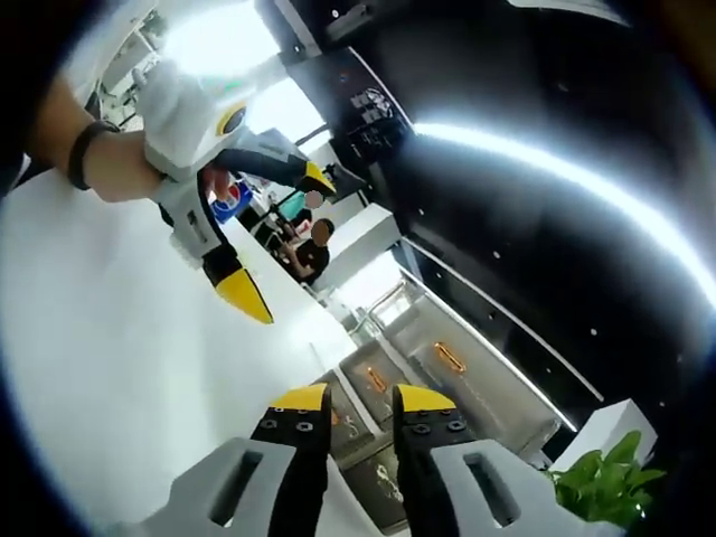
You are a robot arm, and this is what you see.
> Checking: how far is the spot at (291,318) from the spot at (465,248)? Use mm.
3284 mm.
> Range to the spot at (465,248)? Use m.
3.290 m.
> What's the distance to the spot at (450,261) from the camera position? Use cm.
387.4 cm.
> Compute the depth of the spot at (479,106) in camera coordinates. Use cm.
158.9 cm.
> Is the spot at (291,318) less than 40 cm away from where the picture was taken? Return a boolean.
False
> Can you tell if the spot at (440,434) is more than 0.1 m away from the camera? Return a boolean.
False
